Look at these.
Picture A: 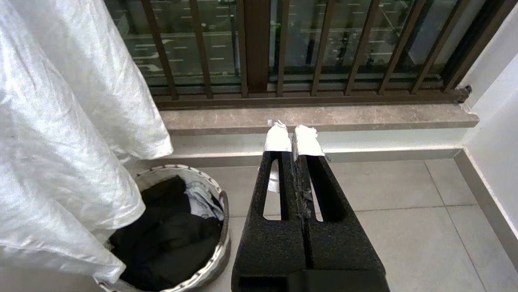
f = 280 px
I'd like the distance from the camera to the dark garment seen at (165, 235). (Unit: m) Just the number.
0.749
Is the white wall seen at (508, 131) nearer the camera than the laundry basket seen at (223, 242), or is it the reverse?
laundry basket
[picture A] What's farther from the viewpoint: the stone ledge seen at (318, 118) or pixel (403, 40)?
stone ledge seen at (318, 118)
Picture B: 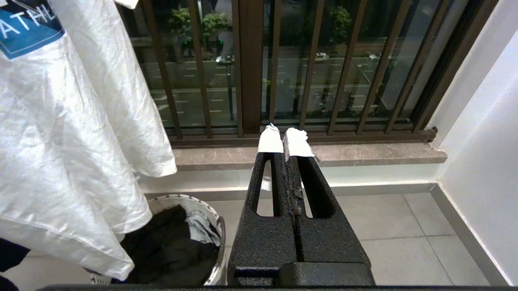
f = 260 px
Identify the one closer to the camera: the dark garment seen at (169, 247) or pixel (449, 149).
dark garment seen at (169, 247)
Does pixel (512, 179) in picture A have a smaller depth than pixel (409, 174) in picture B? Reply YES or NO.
YES
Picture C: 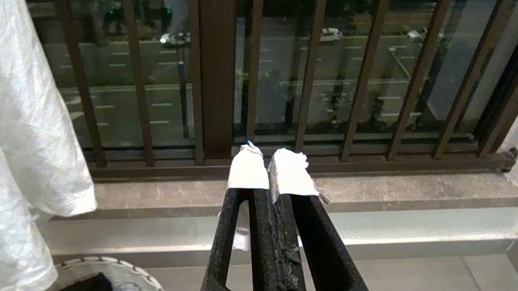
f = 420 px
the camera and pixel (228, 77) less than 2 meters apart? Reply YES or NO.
YES
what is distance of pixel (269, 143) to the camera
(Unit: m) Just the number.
1.090
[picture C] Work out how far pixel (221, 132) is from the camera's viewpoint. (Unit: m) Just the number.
1.064
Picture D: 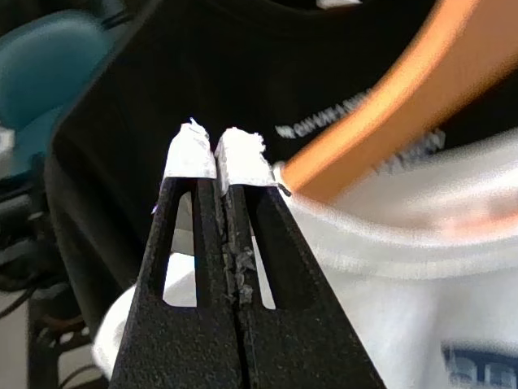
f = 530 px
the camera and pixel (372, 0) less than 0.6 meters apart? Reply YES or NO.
YES
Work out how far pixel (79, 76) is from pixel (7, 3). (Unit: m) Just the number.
0.283
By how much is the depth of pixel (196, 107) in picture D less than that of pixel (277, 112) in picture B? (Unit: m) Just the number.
0.696
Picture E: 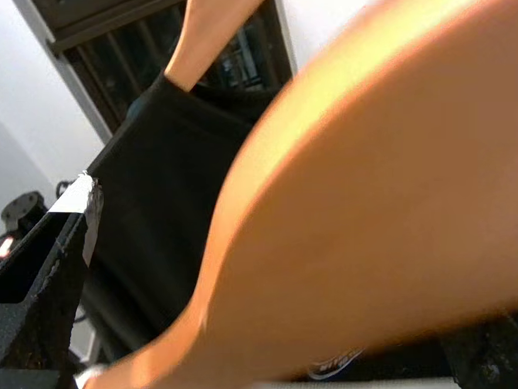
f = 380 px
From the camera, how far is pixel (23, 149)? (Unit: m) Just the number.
1.429
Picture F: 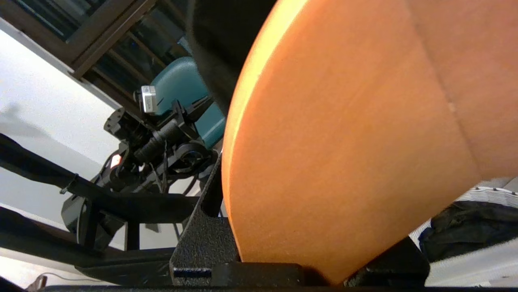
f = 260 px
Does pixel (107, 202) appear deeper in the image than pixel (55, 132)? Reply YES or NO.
NO
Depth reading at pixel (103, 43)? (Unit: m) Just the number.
1.270
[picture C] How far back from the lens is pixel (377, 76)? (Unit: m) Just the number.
1.013
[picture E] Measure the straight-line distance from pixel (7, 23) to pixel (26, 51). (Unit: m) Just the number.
0.097
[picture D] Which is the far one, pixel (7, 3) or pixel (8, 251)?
pixel (7, 3)
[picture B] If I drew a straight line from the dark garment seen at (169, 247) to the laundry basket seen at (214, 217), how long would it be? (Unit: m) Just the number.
0.154
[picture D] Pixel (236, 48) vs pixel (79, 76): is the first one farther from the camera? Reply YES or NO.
NO
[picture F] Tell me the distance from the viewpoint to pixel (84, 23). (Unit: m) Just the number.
1.245
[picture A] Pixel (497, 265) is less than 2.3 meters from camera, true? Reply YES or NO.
YES
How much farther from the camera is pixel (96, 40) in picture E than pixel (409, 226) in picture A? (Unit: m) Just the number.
0.293
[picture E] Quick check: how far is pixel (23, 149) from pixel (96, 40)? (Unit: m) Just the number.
0.530
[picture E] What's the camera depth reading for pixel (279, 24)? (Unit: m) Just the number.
1.478
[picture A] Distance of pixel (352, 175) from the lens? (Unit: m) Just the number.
1.160
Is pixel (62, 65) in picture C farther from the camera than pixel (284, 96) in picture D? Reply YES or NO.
YES
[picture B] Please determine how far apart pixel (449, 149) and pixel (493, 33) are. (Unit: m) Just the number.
0.445
